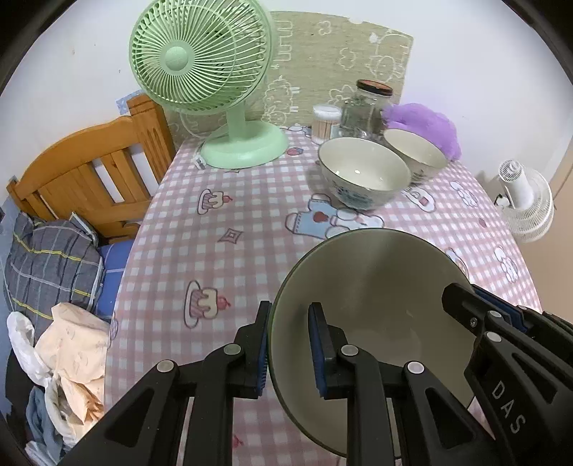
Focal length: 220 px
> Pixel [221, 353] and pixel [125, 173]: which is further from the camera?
Pixel [125, 173].
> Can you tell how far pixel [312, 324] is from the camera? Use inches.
Approx. 3.7 inches.
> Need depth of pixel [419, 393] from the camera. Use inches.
Approx. 2.0 inches.
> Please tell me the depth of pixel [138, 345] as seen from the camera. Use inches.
Approx. 7.2 inches.
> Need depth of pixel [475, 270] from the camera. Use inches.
Approx. 9.5 inches.
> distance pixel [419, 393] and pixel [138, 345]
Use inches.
Approx. 9.9 inches.
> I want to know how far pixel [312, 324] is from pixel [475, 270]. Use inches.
Approx. 12.1 inches.
